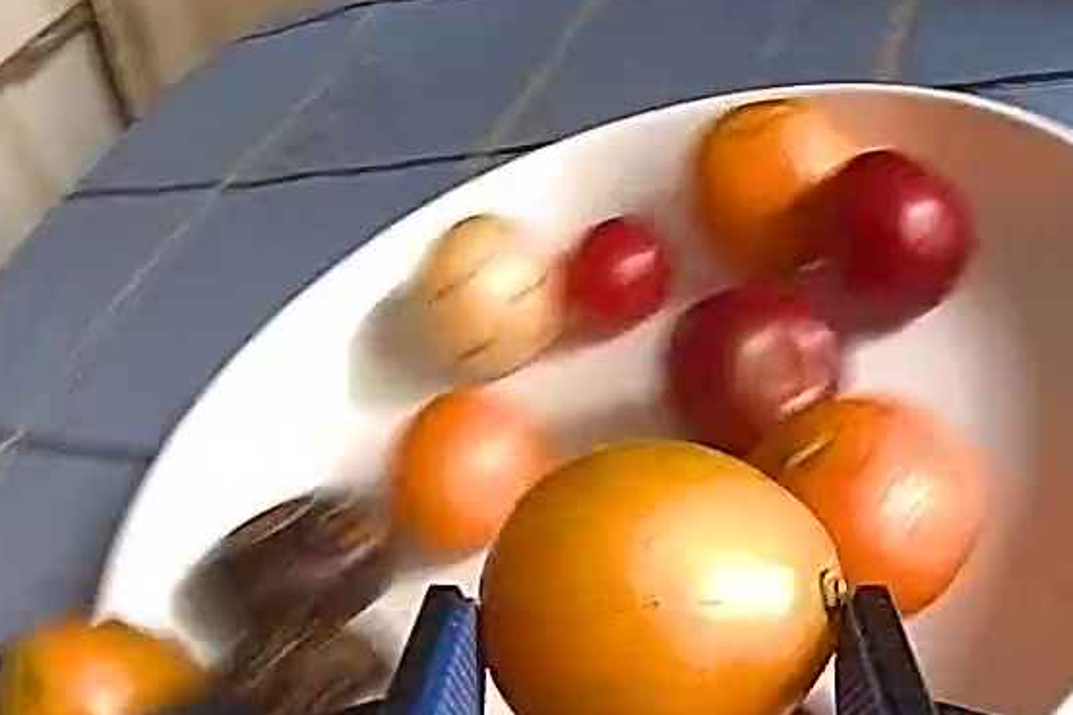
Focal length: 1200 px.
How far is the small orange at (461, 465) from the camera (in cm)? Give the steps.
True size ≈ 3.8 cm
Opposite edges: (407, 534), (513, 401)
Size in the image = √((513 - 407)² + (534 - 401)²) = 170 px
Distance = focal length · true size / size in the image = 1200 · 3.8 / 170 = 26.8 cm
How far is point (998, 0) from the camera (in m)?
0.409
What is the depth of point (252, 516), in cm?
27.5
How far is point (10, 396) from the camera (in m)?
0.450
